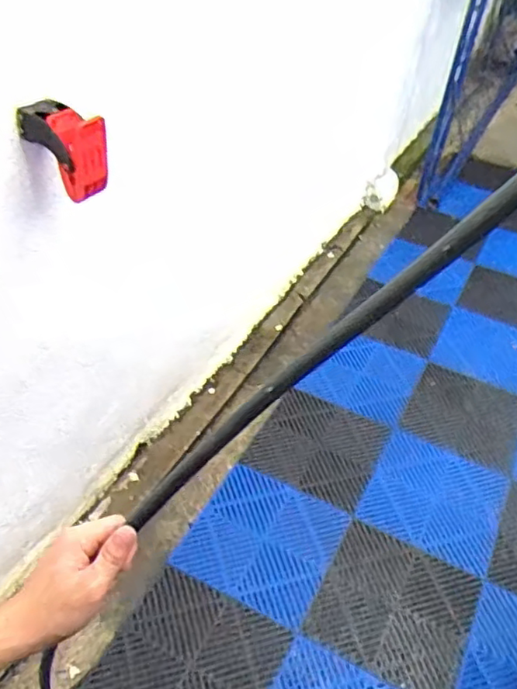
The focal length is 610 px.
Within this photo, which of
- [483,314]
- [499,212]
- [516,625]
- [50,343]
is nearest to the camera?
[499,212]

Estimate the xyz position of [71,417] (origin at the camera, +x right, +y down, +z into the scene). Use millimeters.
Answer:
(-446, 176, 1440)

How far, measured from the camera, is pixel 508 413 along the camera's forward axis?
2014 millimetres

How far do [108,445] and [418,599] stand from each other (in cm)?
90.7

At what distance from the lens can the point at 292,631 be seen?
1.44 metres

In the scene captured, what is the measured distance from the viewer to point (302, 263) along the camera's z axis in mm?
2369

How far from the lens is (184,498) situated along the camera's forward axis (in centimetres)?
165.0

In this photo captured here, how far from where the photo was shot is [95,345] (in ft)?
4.80

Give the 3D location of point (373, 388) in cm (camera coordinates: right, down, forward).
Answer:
(37.4, 14.3, 196.1)

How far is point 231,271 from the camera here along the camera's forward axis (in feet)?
5.78

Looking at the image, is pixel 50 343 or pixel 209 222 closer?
pixel 50 343

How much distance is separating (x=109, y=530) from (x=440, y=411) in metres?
1.68

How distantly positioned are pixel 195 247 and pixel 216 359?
1.488 feet

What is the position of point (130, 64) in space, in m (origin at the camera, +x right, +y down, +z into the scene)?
(-0.189, -0.410, 0.918)

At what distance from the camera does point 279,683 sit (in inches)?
52.56

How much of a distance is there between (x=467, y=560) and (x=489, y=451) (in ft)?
1.35

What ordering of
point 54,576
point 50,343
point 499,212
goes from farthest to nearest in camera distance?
1. point 50,343
2. point 54,576
3. point 499,212

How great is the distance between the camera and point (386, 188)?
2846 mm

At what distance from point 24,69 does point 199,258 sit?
0.76 metres

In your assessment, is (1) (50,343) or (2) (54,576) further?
(1) (50,343)

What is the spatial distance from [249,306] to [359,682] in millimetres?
1101

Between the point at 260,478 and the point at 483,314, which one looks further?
the point at 483,314

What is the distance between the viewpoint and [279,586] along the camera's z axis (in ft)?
5.00
